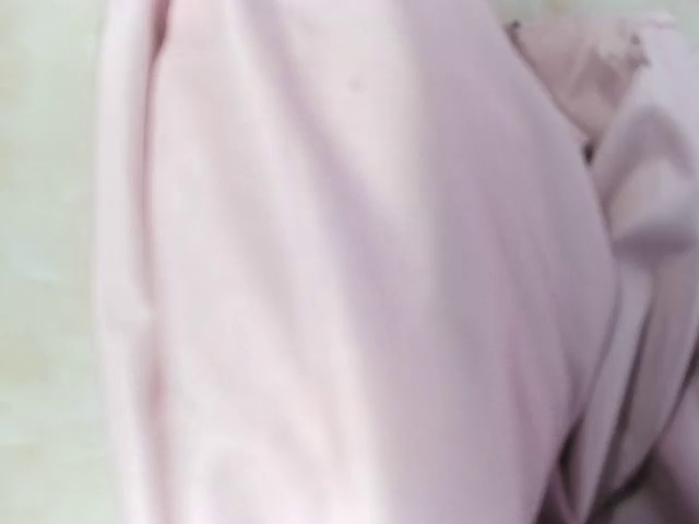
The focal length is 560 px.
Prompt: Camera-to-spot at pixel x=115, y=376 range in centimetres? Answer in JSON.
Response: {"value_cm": 13.2}

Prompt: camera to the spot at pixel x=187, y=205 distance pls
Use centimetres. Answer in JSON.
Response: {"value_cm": 14.0}

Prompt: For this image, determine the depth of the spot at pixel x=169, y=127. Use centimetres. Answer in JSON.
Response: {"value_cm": 14.4}

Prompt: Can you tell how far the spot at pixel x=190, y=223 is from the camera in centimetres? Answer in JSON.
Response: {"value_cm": 13.9}

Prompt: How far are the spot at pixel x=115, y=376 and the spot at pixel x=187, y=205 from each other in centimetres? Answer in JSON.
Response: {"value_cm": 4.7}

